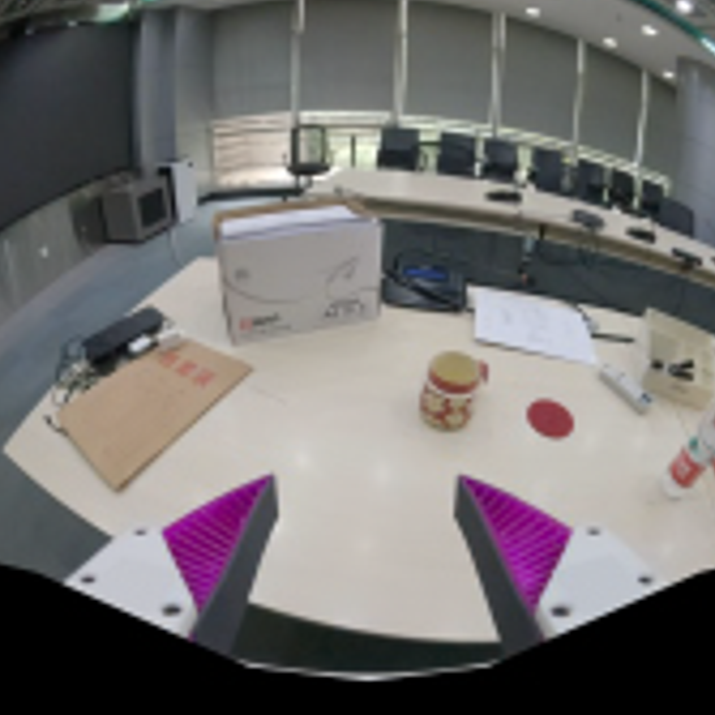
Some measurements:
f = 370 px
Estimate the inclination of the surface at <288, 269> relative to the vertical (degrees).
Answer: 1
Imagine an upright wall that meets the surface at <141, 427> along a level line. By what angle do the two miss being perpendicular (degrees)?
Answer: 1
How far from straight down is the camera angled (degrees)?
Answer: 52
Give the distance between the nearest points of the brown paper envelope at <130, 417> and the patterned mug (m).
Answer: 0.301
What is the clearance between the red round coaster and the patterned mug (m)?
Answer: 0.091
